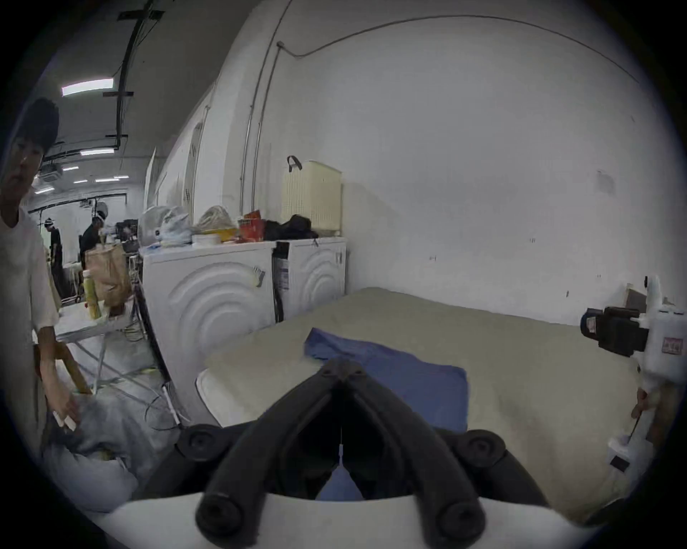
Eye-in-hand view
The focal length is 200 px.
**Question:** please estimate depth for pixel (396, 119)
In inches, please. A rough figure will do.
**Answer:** Approximately 47 in.

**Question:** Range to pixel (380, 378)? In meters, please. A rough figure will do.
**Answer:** I'd estimate 0.51 m.

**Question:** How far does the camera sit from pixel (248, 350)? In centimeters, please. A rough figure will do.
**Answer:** Maybe 62 cm.

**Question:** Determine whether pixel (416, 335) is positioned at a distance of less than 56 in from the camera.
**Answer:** Yes

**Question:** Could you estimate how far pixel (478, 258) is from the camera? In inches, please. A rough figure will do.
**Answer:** It's about 43 in away.

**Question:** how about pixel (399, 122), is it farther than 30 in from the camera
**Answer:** Yes

